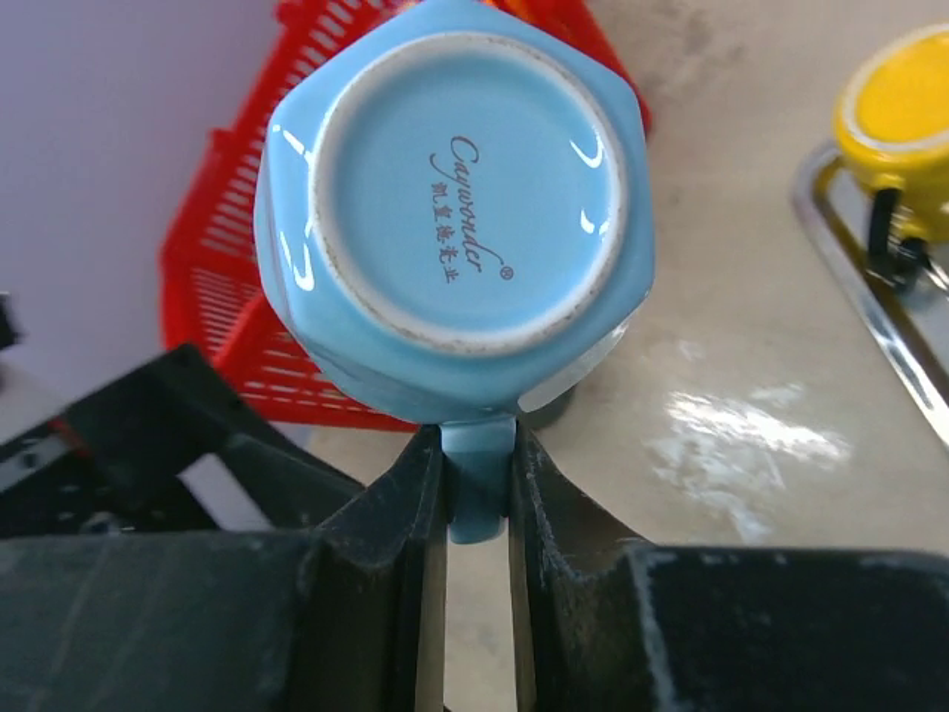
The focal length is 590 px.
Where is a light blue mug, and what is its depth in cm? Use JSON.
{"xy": [452, 214], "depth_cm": 8.3}
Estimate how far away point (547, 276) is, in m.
0.085
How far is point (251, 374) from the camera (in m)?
0.442
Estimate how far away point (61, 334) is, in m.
0.612
